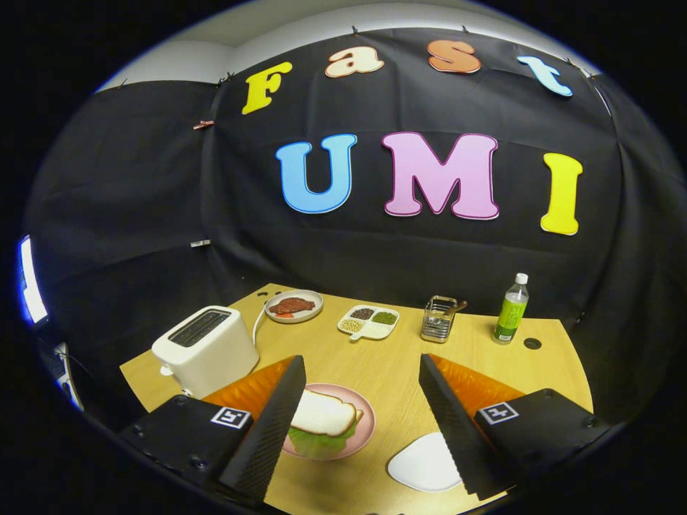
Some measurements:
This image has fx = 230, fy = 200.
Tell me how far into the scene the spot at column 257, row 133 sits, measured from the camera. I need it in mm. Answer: 810 mm.
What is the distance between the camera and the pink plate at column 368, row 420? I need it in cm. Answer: 31.5 cm.
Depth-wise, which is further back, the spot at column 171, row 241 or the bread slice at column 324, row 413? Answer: The spot at column 171, row 241.
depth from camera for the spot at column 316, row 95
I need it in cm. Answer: 66.4 cm.
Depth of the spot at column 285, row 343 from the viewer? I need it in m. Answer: 0.579 m.
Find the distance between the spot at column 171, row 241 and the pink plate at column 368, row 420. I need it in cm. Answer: 107.1 cm.
